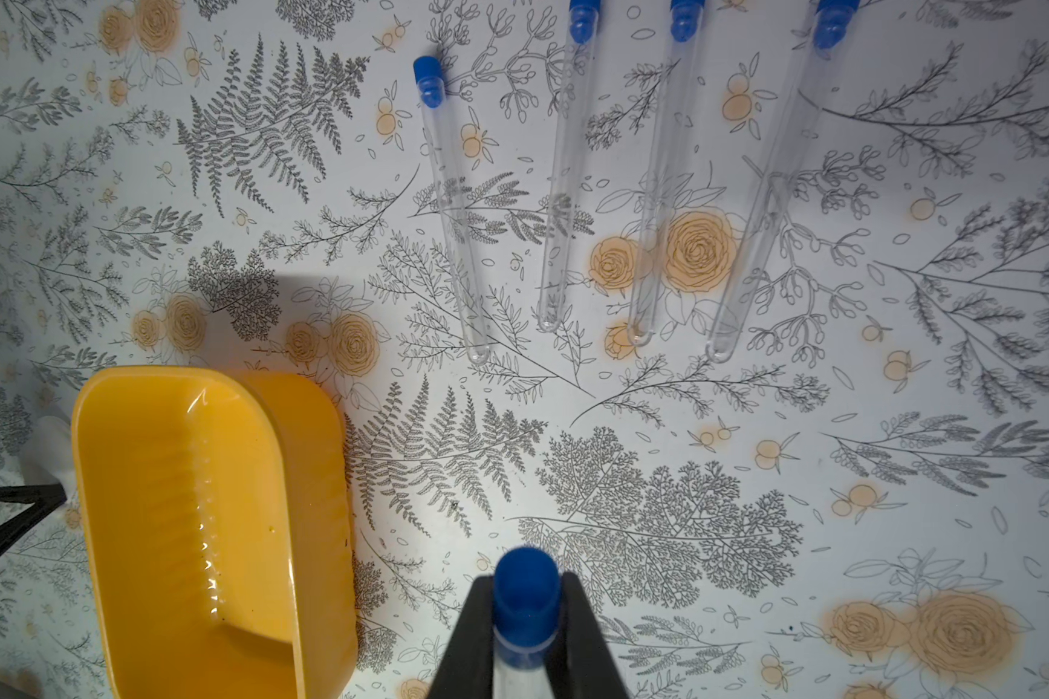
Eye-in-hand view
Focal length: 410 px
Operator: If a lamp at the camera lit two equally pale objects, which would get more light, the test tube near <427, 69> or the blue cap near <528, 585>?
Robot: the blue cap
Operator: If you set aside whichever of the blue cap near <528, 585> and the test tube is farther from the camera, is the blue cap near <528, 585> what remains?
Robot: yes
